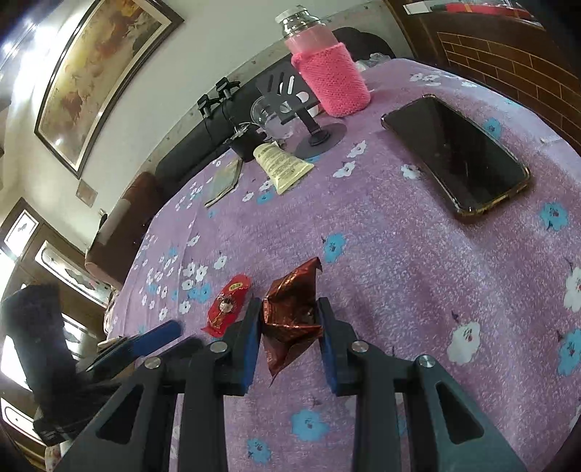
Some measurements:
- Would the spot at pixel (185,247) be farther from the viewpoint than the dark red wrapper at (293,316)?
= Yes.
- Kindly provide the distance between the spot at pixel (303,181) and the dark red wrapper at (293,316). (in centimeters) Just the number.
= 17.6
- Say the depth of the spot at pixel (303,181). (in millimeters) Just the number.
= 249
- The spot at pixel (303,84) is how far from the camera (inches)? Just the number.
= 9.2
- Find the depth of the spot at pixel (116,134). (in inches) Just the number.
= 52.6
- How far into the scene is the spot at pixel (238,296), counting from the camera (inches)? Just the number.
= 7.4
